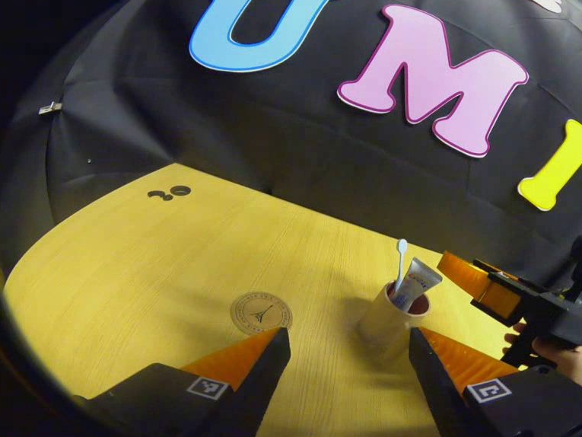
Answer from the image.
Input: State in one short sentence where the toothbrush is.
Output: The toothbrush is in the cup, next to a tube.
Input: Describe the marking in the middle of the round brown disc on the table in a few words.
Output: A dark Eiffel Tower-like shape
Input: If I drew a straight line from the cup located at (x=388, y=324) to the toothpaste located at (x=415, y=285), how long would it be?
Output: approx. 81 millimetres
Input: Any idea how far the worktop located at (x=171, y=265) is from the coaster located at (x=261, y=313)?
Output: approx. 181 millimetres
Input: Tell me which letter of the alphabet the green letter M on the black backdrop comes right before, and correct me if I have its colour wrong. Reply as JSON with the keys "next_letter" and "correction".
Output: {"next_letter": "I", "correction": "The letter M is pink, not green; on the backdrop it comes before the letter I."}
